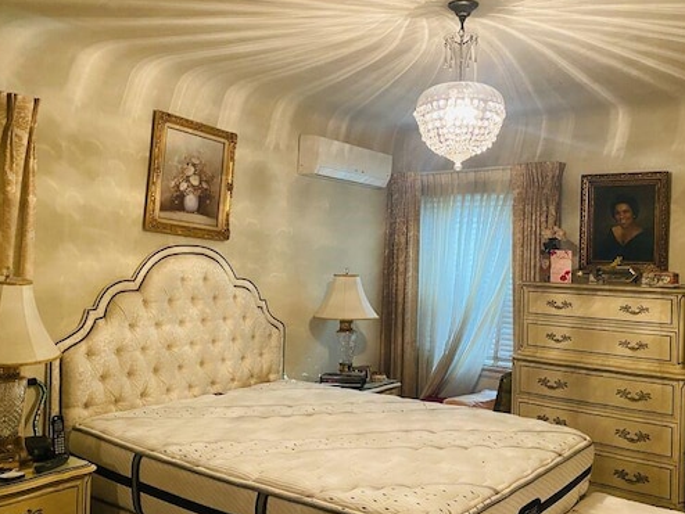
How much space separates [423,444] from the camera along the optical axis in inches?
112

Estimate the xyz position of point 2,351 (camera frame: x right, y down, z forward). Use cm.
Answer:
(-144, 40, 275)

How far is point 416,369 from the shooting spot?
5.45 metres

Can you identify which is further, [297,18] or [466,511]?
[297,18]

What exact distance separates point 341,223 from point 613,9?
286 cm

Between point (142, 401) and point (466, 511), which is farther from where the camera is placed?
point (142, 401)

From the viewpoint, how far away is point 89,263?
140 inches

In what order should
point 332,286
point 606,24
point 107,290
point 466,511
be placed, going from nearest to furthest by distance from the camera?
point 466,511 → point 606,24 → point 107,290 → point 332,286

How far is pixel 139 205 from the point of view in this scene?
3.81m

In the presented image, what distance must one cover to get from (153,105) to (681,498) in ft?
12.8

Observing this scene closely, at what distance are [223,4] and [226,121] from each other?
1385 mm

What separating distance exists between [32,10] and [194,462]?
7.41 feet

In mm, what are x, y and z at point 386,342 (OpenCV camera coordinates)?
(390, 763, 5613)

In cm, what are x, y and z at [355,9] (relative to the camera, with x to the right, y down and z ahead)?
(6, -115, 292)

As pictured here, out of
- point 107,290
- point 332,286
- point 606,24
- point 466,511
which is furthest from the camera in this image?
point 332,286

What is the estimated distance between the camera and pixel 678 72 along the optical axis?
3.61 meters

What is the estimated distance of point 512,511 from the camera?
91.6 inches

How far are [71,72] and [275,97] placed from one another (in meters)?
1.46

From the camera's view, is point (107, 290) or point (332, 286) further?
point (332, 286)

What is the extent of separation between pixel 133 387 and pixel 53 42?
1890mm

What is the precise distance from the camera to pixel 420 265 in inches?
217

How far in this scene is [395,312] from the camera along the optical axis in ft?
18.2

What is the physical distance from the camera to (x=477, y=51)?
3.46m
